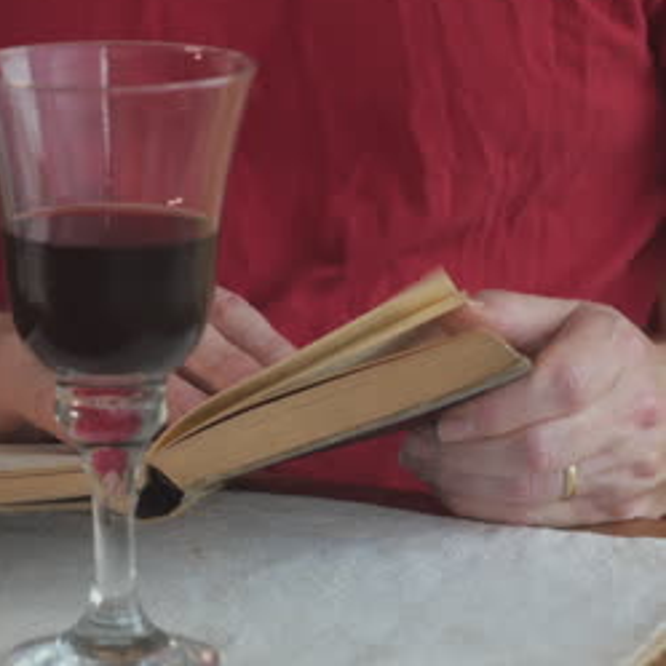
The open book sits 36 inches from the camera.
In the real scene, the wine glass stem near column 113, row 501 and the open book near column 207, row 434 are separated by 3 inches, point to point.
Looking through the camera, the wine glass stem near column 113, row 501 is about 33 inches away.
